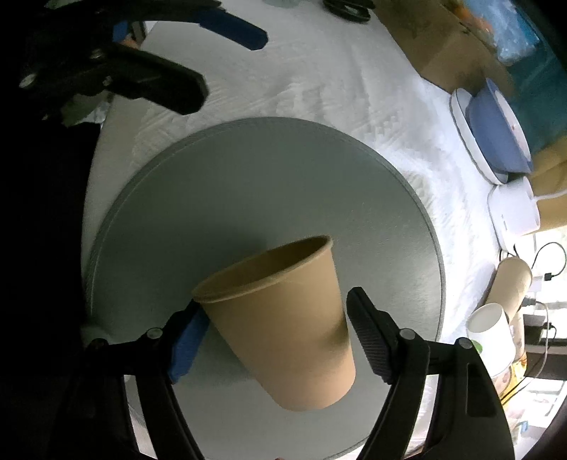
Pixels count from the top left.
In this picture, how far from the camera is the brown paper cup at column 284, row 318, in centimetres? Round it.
The depth is 7 cm.
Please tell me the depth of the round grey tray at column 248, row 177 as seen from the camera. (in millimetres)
That's 145 mm.
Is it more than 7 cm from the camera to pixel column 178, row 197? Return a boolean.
true
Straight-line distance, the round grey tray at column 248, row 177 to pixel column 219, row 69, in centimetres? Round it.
About 12 cm, straight-line.
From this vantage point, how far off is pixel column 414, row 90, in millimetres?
209 mm from the camera.
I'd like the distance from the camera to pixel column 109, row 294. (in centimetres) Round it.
Its depth is about 11 cm.
